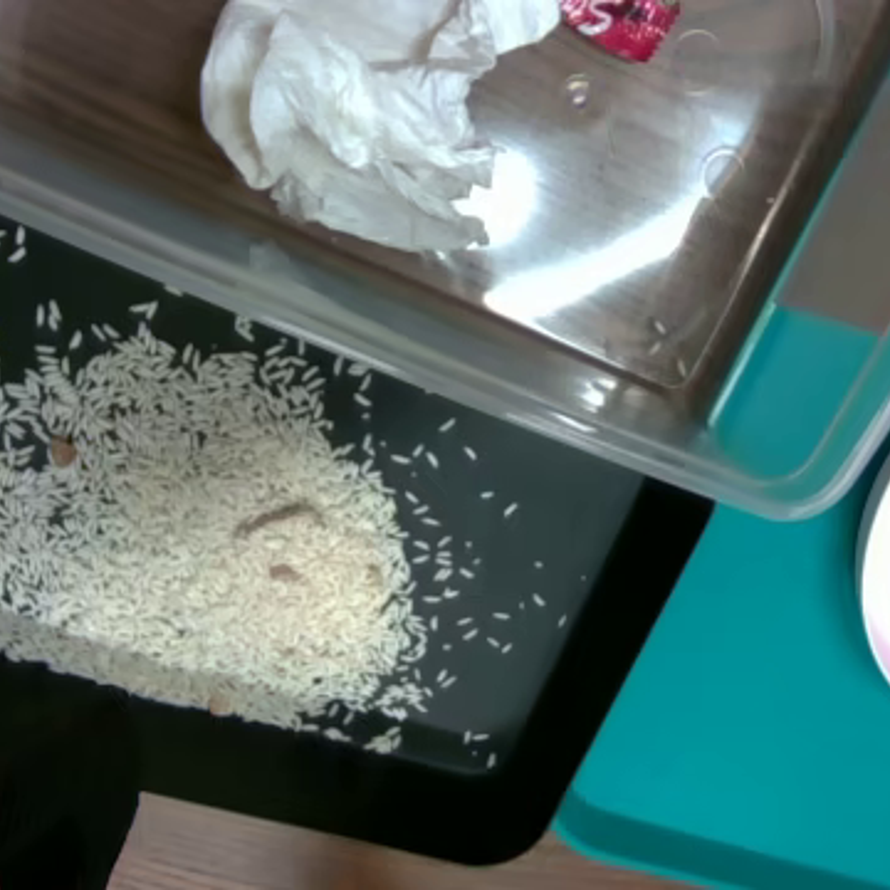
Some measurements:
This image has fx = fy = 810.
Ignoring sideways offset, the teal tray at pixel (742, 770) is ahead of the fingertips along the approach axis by 19.3cm.
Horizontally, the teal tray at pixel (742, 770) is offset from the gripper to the right.
